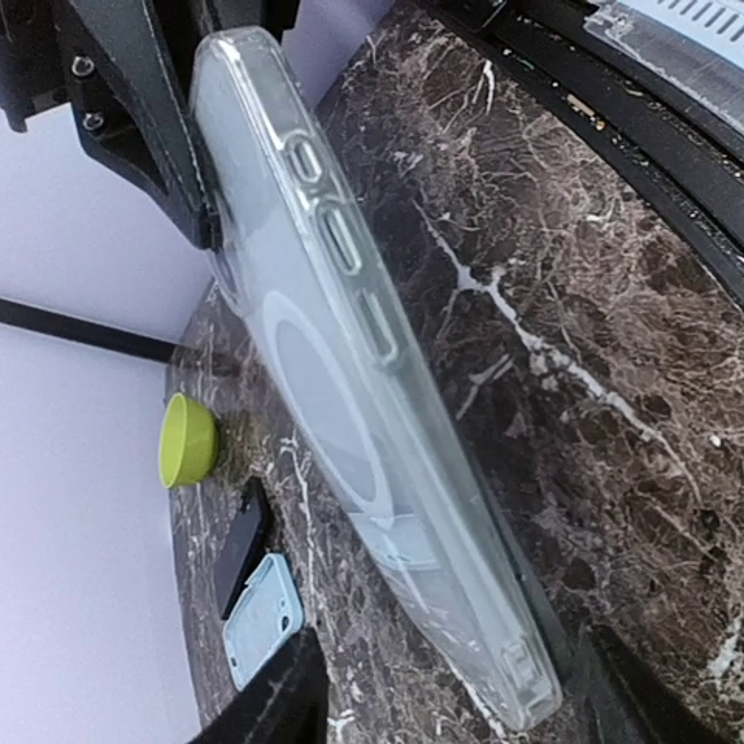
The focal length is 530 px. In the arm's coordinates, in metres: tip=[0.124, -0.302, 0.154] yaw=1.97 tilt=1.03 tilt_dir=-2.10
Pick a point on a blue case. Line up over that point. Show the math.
Blue case: pixel (267, 616)
Going straight down, the gripper lands at: (466, 651)
Gap right in the picture ≈ -0.369 m
Gap up in the picture ≈ -0.042 m, ignoring height (the point only appears above the landing spot because of the viewpoint)
Picture right, in the arm's axes = (cos(yaw), sin(yaw)) = (cos(1.97), sin(1.97)) = (-0.389, 0.921)
Picture up, in the arm's axes = (-sin(yaw), cos(yaw)) = (-0.921, -0.389)
Move = gap right × picture right + gap up × picture up = -0.369 × (-0.389, 0.921) + (-0.042) × (-0.921, -0.389) = (0.182, -0.324) m
Goal = tip + move = (0.124, -0.302) + (0.182, -0.324) = (0.306, -0.626) m
Distance to move = √(0.182² + (-0.324)²) = 0.372 m
Lined up before moving (within 0.02 m)? 0.372 ≥ 0.02, so no
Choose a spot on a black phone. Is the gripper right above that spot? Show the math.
Black phone: pixel (239, 558)
Going straight down, the gripper lands at: (466, 651)
Gap right in the picture ≈ -0.405 m
Gap up in the picture ≈ 0.009 m
Picture right, in the arm's axes = (cos(yaw), sin(yaw)) = (cos(1.97), sin(1.97)) = (-0.389, 0.921)
Picture up, in the arm's axes = (-sin(yaw), cos(yaw)) = (-0.921, -0.389)
Move = gap right × picture right + gap up × picture up = -0.405 × (-0.389, 0.921) + 0.009 × (-0.921, -0.389) = (0.149, -0.377) m
Goal = tip + move = (0.124, -0.302) + (0.149, -0.377) = (0.273, -0.679) m
Distance to move = √(0.149² + (-0.377)²) = 0.405 m
Lined up (within 0.02 m)? 0.405 ≥ 0.02, so no
